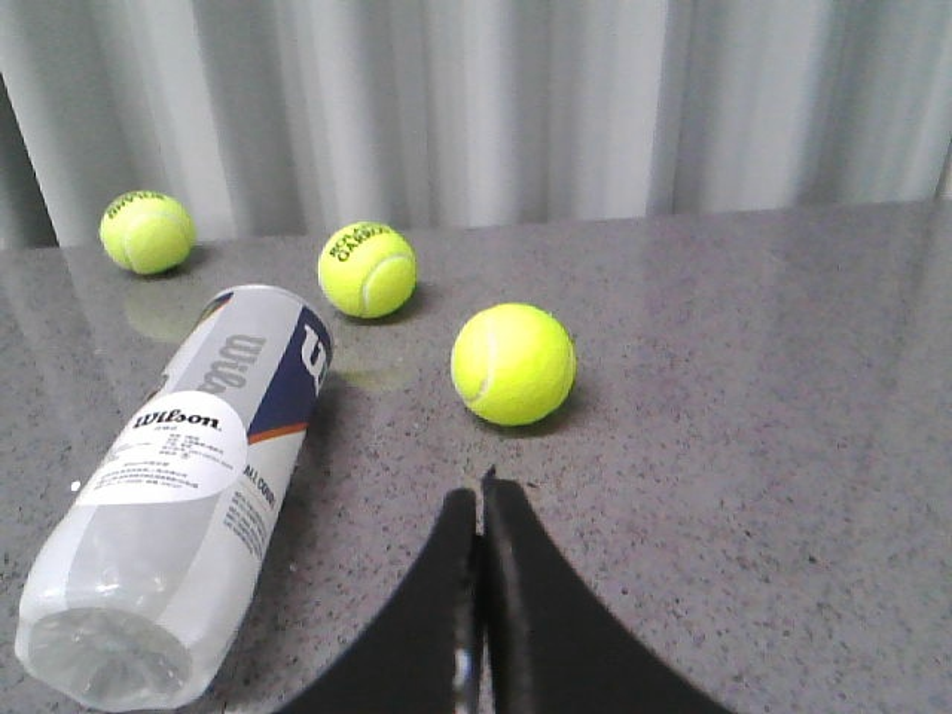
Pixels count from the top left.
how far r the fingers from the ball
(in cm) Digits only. 24.2
